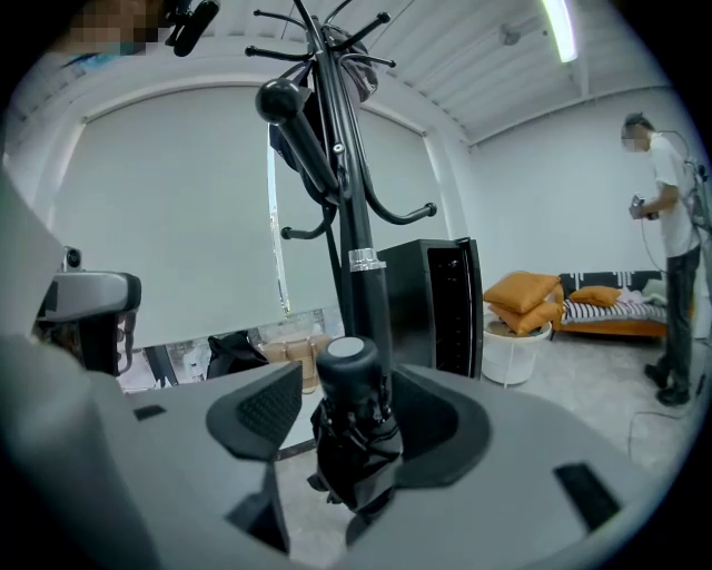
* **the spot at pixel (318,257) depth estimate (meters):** 1.001
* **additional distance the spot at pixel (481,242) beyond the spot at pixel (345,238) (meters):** 1.533
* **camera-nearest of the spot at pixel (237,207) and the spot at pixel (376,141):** spot at pixel (237,207)
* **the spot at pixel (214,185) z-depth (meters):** 0.699
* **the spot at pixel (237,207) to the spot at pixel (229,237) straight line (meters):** 0.177
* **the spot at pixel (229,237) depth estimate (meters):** 0.763
